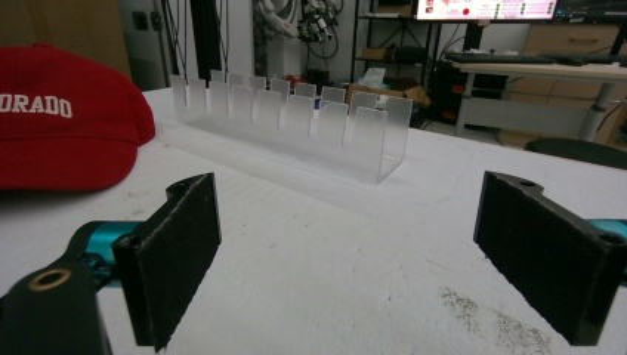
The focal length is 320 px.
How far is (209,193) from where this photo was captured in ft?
0.34

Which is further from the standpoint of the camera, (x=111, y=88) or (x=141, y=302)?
(x=111, y=88)

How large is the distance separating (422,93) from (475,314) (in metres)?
2.68

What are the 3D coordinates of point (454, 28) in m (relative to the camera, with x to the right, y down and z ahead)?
(1.250, -1.309, 2.824)

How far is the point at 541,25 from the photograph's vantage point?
2.00 m

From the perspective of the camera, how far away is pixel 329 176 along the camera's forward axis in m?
0.30

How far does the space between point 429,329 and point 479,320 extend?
0.03 m

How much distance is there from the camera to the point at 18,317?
0.160ft

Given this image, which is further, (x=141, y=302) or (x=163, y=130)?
(x=163, y=130)

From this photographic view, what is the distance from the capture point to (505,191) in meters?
0.09

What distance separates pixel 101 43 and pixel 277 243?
7.032 feet

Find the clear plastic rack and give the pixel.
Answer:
[296, 123]

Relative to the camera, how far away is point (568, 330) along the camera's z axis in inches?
2.75

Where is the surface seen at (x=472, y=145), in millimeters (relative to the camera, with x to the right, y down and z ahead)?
(194, -38, 390)

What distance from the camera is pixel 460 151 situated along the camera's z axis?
0.37 meters

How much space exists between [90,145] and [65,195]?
4.9 centimetres

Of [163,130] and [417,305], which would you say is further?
[163,130]

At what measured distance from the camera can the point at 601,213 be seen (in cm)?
25.5
